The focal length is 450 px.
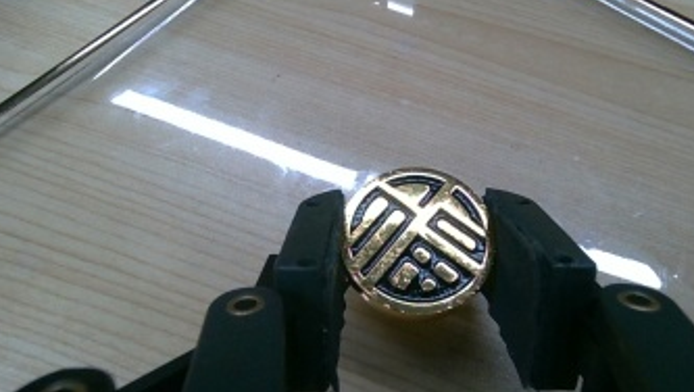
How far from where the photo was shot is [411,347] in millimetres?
114

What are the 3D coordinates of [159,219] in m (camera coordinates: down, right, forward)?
(0.007, -0.053, 0.131)

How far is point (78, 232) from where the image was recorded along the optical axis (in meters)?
0.13

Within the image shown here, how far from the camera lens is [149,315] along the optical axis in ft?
0.39

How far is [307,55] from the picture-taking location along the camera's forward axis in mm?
155

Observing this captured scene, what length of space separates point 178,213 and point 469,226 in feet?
0.28

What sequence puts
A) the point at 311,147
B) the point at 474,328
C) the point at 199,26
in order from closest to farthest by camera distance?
the point at 474,328 → the point at 311,147 → the point at 199,26

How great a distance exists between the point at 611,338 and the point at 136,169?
130 mm

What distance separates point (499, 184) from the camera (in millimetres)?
131

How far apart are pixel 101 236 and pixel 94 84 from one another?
55mm

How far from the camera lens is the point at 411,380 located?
0.11 meters

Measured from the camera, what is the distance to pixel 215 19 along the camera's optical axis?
16.4cm

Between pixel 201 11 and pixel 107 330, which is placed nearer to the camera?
pixel 107 330

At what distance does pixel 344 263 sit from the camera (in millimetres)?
89

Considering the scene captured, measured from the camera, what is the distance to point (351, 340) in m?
0.12

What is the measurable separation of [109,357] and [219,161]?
6.0cm

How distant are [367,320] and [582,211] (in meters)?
0.07

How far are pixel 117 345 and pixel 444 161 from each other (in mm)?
102

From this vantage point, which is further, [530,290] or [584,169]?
[584,169]

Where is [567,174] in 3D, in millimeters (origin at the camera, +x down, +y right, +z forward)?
(-7, 66, 132)

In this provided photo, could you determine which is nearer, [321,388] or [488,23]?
[321,388]

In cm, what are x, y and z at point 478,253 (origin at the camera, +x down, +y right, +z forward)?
(1.1, 2.6, 8.7)

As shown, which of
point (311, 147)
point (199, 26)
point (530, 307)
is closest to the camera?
point (530, 307)
